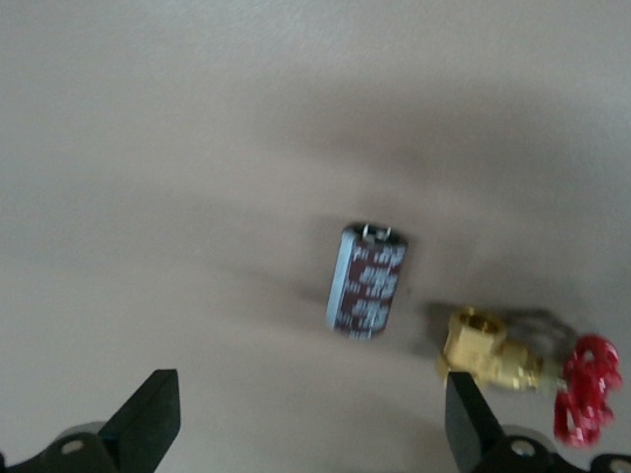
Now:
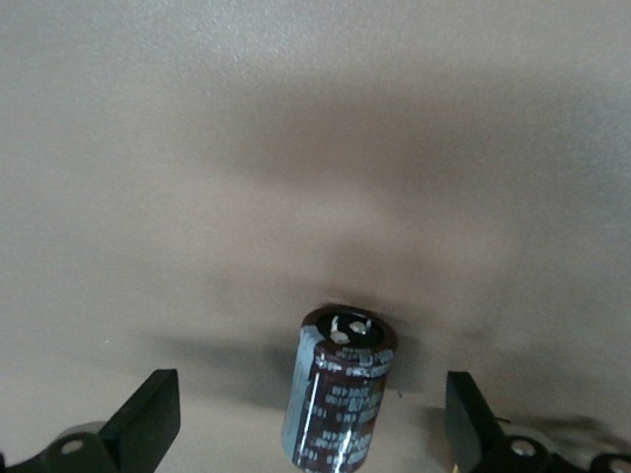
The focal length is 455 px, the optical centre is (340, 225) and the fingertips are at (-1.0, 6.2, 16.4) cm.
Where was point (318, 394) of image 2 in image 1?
[354, 274]
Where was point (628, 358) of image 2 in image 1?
[571, 266]
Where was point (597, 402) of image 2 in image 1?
[549, 297]
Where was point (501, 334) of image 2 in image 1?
[481, 245]
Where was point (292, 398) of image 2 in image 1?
[334, 282]
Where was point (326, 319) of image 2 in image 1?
[359, 225]
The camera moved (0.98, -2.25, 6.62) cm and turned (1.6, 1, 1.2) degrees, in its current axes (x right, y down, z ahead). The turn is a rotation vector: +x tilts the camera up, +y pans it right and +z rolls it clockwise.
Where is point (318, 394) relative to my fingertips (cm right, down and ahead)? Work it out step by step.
In image 1: (354, 274)
Lens distortion: small
With the camera's turn undone = (354, 274) rotated by (-1.6, -1, -1.2) degrees = (347, 287)
Shift in y = 287 - 394 = -107 px
Pixels from centre = 287 - 225 = 62 px
Depth = (focal length * move down - pixels from centre * move ahead) / shift = (455 * (-2.25) - 62 * 6.62) / (-107) = (-1023.75 - 410.44) / (-107) = -1434.19 / (-107) = 13.4 cm
Right of the camera = (x - centre x) * depth / focal length = (318 - 340) * 13.4 / 455 = -0.6 cm
Down from the camera = (y - centre y) * depth / focal length = (394 - 225) * 13.4 / 455 = 5.0 cm
From the fingertips = (right, down, depth) - fingertips = (-0.6, 5.0, 13.4) - (-1.0, 6.2, 16.4) = (0.4, -1.2, -3.0) cm
Is that point where the fingertips would close? maybe
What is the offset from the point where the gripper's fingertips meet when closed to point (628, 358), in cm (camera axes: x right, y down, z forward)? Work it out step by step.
In image 1: (571, 266)
Lens distortion: small
With the camera's turn undone = (571, 266) rotated by (-1.6, -1, -1.2) degrees = (563, 274)
Shift in y = 274 - 358 = -84 px
Pixels from centre = 274 - 225 = 49 px
Depth = (focal length * move down - pixels from centre * move ahead) / shift = (455 * (-2.25) - 49 * 6.62) / (-84) = (-1023.75 - 324.38) / (-84) = -1348.13 / (-84) = 16.0 cm
Right of the camera = (x - centre x) * depth / focal length = (628 - 340) * 16.0 / 455 = 10.1 cm
Down from the camera = (y - centre y) * depth / focal length = (358 - 225) * 16.0 / 455 = 4.7 cm
From the fingertips = (right, down, depth) - fingertips = (10.1, 4.7, 16.0) - (-1.0, 6.2, 16.4) = (11.1, -1.5, -0.4) cm
Is that point where the fingertips would close? no
